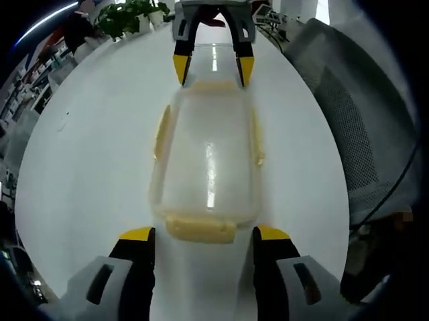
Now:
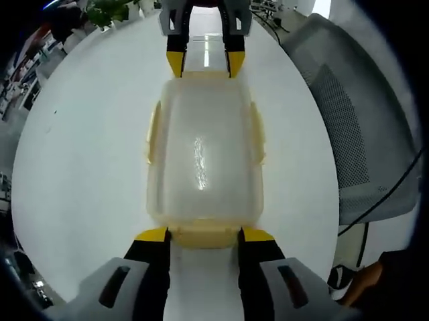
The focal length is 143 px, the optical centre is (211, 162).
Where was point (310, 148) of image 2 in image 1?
[315, 151]
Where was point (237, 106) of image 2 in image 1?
[243, 111]
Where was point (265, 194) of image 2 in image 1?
[270, 195]
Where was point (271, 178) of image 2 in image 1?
[276, 180]
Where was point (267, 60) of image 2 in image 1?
[272, 70]
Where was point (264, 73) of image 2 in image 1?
[269, 82]
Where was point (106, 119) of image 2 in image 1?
[117, 120]
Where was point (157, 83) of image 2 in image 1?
[167, 89]
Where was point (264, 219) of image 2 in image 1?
[269, 221]
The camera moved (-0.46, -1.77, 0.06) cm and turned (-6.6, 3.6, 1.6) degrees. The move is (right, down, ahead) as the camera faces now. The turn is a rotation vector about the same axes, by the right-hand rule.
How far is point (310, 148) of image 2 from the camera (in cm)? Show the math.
Match in image 1: (315, 151)
Lens distortion: too large to triangulate
Estimated depth ≈ 16.0 cm
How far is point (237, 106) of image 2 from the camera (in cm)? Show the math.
Match in image 1: (243, 111)
Lens distortion: small
Without the rotation = (243, 111) rotated by (6.6, -3.6, -1.6) degrees = (233, 92)
Disparity in y = 92 - 106 = -14 px
Pixels from centre = 92 - 162 = -70 px
Depth = (focal length · move down - pixels from centre · move ahead) / disparity = (143 · (-1.77) - (-70) · 0.06) / (-14) = (-253.11 - (-4.2)) / (-14) = -248.91 / (-14) = 17.8 cm
